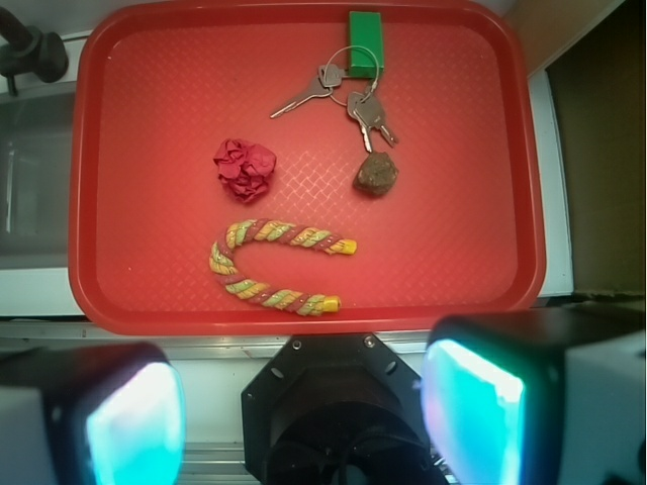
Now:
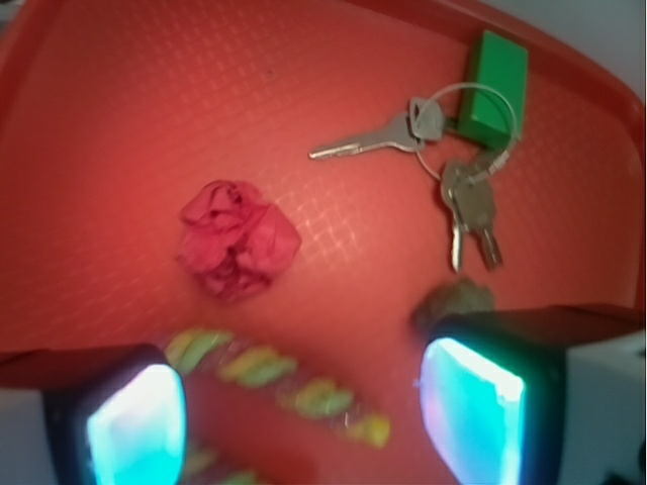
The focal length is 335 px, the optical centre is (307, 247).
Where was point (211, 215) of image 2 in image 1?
[228, 154]
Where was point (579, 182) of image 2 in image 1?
[439, 78]
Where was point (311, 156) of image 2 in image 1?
[271, 116]
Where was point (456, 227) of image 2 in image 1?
[363, 129]
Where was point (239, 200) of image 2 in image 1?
[239, 146]
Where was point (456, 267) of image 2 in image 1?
[370, 150]
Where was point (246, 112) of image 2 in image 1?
[229, 105]
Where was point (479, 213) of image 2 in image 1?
[375, 117]
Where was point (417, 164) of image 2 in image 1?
[331, 101]
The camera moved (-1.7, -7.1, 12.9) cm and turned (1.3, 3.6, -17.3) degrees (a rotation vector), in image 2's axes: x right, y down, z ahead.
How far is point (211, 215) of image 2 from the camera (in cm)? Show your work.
Match in image 1: (228, 154)
Lens distortion: small
Without the rotation = (228, 154) rotated by (-1.3, -3.6, 17.3) degrees = (237, 138)
Disparity in y = 138 - 215 = -77 px
Pixels from centre = 138 - 247 = -109 px
Depth = (focal length × move down - pixels from centre × move ahead) / disparity = (335 × (-7.1) - (-109) × 12.9) / (-77) = (-2378.5 - (-1406.1)) / (-77) = -972.4 / (-77) = 12.6 cm
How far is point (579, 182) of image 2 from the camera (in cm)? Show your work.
Match in image 1: (439, 78)
Lens distortion: too large to triangulate
Depth by eye ≈ 18.7 cm
